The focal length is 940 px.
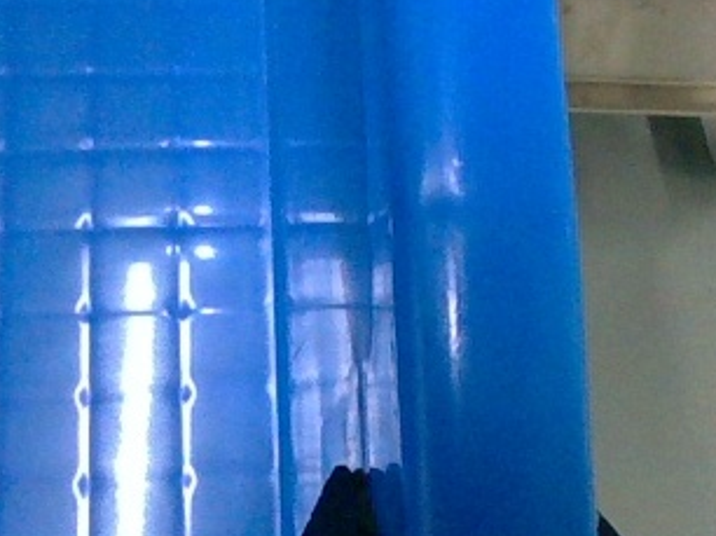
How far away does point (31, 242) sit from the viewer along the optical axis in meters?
0.233

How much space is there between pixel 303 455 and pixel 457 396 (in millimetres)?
154

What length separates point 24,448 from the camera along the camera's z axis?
0.718 feet

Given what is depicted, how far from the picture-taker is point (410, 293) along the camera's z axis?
0.077 m

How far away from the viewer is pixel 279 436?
0.225 meters

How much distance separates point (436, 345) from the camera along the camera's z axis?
75 mm

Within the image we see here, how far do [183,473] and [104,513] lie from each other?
20 millimetres

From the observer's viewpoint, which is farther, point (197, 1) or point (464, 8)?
point (197, 1)

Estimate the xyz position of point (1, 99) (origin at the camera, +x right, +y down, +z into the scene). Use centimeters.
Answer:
(-9.1, -4.3, 24.2)

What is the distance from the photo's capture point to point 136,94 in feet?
0.806

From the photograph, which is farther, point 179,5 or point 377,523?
point 179,5

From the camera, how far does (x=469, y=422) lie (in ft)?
0.240

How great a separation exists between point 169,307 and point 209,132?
48 millimetres

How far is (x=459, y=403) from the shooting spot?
0.242 feet

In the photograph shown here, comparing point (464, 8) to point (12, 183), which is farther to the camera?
point (12, 183)

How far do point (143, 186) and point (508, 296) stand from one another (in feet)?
0.585

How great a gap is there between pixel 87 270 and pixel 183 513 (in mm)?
64

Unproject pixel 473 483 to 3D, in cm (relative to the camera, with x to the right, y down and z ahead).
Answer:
(0.9, 1.7, 7.2)

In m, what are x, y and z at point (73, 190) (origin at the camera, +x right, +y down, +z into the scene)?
(-0.071, -0.019, 0.237)

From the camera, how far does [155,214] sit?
0.238 metres
